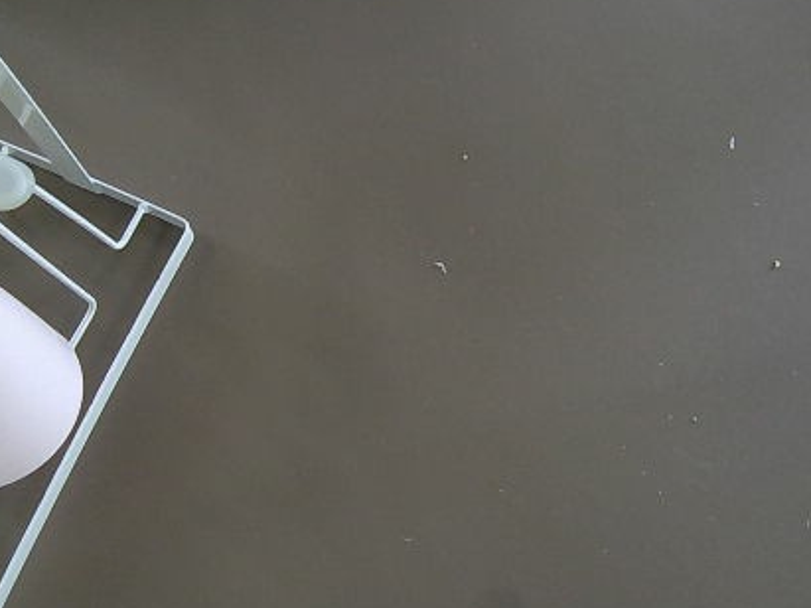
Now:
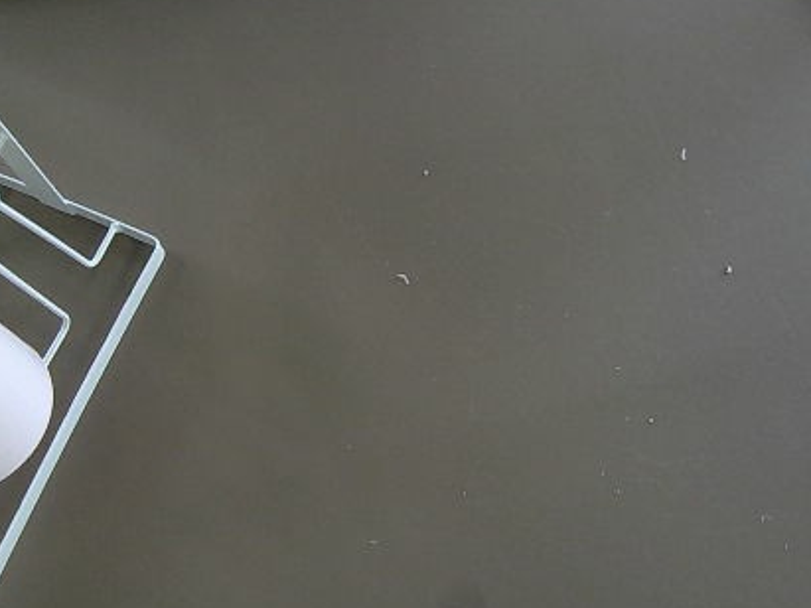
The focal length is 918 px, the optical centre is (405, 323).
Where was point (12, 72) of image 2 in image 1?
[37, 43]
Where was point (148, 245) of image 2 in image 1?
[178, 228]
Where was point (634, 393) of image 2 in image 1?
[678, 391]
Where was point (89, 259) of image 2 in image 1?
[117, 241]
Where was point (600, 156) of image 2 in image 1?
[646, 144]
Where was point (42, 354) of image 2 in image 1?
[68, 339]
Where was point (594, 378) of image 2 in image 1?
[637, 374]
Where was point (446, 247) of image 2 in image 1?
[486, 235]
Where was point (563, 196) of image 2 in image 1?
[607, 184]
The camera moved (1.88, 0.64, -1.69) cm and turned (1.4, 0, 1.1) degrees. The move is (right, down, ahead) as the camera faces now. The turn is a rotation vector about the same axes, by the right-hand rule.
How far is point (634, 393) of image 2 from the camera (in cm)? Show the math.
In image 1: (678, 391)
Lens distortion: small
Corrected for the turn = (678, 391) rotated by (-1.4, 0, -1.1) degrees = (680, 408)
Parallax in x = 680 - 634 = 46 px
Pixels from centre = 680 - 405 = 275 px
Depth = (focal length * move right - pixels from centre * move ahead) / parallax = (918 * 1.88 - 275 * (-1.69)) / 46 = (1725.84 - (-464.75)) / 46 = 2190.59 / 46 = 47.6 cm
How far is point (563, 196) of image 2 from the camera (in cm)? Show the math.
In image 1: (607, 184)
Lens distortion: small
Corrected for the turn = (607, 184) rotated by (-1.4, 0, -1.1) degrees = (604, 203)
Parallax in x = 604 - 563 = 41 px
Pixels from centre = 604 - 405 = 199 px
Depth = (focal length * move right - pixels from centre * move ahead) / parallax = (918 * 1.88 - 199 * (-1.69)) / 41 = (1725.84 - (-336.31)) / 41 = 2062.15 / 41 = 50.3 cm
